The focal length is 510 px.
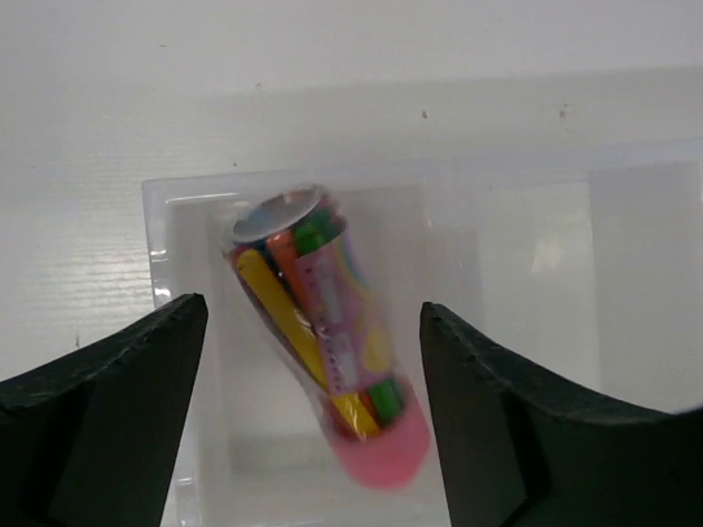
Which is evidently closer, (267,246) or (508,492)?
(508,492)

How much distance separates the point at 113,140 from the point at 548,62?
24.3 centimetres

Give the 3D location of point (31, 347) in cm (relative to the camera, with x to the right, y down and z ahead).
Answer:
(-16.7, 4.4, 25.8)

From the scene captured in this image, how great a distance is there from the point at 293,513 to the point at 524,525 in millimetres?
238

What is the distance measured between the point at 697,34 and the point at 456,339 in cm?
30.1

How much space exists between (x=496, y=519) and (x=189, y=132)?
238 millimetres

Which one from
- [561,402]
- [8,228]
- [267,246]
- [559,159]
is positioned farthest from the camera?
[559,159]

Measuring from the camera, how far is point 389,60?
0.905ft

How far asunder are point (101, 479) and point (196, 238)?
190 mm

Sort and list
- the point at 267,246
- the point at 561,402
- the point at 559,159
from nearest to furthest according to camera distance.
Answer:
the point at 561,402, the point at 267,246, the point at 559,159

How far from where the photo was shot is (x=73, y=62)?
0.834ft

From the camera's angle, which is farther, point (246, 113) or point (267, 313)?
point (246, 113)

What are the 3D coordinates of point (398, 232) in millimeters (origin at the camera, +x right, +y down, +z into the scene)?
(25, -17, 280)

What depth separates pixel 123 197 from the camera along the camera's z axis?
26.1 centimetres

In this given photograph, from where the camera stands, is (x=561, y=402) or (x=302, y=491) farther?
(x=302, y=491)

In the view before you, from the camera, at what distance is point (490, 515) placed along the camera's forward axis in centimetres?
8.7

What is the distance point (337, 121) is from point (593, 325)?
187 millimetres

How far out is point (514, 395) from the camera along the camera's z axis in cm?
8.0

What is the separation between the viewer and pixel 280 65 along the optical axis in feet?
0.880

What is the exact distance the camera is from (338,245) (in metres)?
0.227

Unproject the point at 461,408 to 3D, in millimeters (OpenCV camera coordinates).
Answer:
(22, 29, 104)

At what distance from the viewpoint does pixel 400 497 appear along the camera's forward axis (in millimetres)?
289

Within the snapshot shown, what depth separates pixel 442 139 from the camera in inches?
11.09
